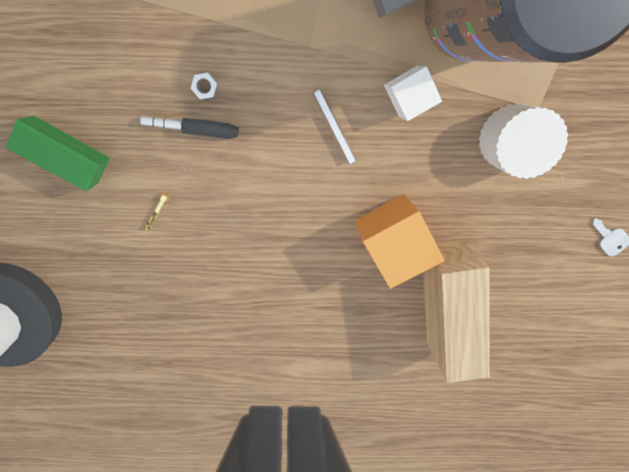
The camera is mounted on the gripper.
Find out if the nut @ x=197, y=88 is farther than 0.7 meters from the camera
True or false?
False.
Which is farther out, point x=396, y=97 or point x=532, y=466?
point x=532, y=466
Could you work out the distance between the nut @ x=197, y=88 and the cube @ x=398, y=240 (m)? Digits only.
0.176
In this picture, how far from the camera is point x=244, y=318 (m)? Digits only.
0.386
